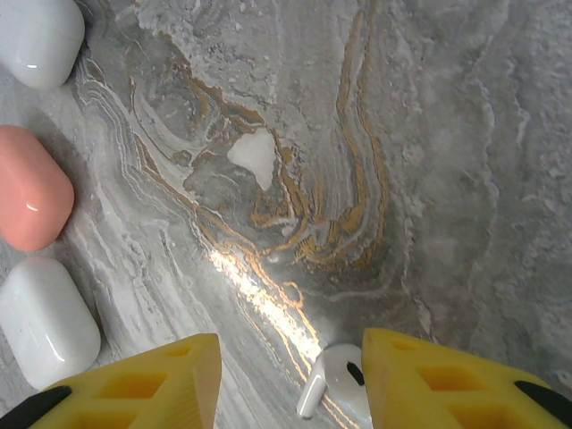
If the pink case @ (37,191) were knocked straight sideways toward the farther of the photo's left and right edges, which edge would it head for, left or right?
Right
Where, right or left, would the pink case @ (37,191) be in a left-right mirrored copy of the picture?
Right
